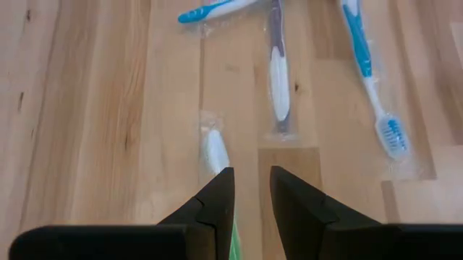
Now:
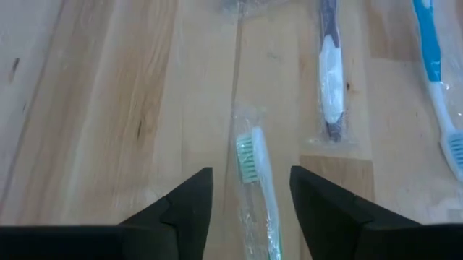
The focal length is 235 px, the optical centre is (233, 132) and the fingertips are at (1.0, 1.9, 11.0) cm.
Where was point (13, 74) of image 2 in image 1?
[20, 105]
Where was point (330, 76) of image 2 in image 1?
[278, 82]
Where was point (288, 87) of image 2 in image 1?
[245, 94]
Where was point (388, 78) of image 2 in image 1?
[330, 76]
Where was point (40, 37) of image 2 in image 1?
[38, 72]
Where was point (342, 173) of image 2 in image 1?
[294, 161]
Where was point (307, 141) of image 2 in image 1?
[263, 137]
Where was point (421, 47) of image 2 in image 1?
[354, 49]
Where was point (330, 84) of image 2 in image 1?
[278, 88]
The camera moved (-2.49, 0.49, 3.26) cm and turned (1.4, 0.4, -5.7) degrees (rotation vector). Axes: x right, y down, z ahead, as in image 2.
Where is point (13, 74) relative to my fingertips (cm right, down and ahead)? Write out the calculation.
Match in image 1: (20, 105)
Lens distortion: small, but the shift is too small to rely on once the turn is undone
Estimated depth ~ 14.5 cm
Right of the camera = (x - centre x) * depth / focal length = (13 - 233) * 14.5 / 235 = -13.6 cm
Down from the camera = (y - centre y) * depth / focal length = (74 - 132) * 14.5 / 235 = -3.6 cm
From the fingertips = (right, down, depth) - fingertips = (-13.6, -3.6, 14.5) - (1.0, 1.9, 11.0) = (-14.6, -5.5, 3.5) cm
Between the fingers? no
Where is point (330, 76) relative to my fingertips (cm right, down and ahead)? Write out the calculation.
Match in image 1: (278, 82)
Lens distortion: small
Without the rotation = (278, 82) rotated by (-1.4, -0.4, 5.7) degrees = (281, 93)
Parallax in x = 281 - 330 = -49 px
Pixels from centre = 281 - 233 = 48 px
Depth = (focal length * move right - pixels from centre * move ahead) / parallax = (235 * (-2.49) - 48 * 3.26) / (-49) = (-585.15 - 156.48) / (-49) = -741.63 / (-49) = 15.1 cm
Right of the camera = (x - centre x) * depth / focal length = (330 - 233) * 15.1 / 235 = 6.2 cm
Down from the camera = (y - centre y) * depth / focal length = (76 - 132) * 15.1 / 235 = -3.6 cm
From the fingertips = (right, down, depth) - fingertips = (6.2, -3.6, 15.1) - (1.0, 1.9, 11.0) = (5.2, -5.5, 4.1) cm
Between the fingers? no
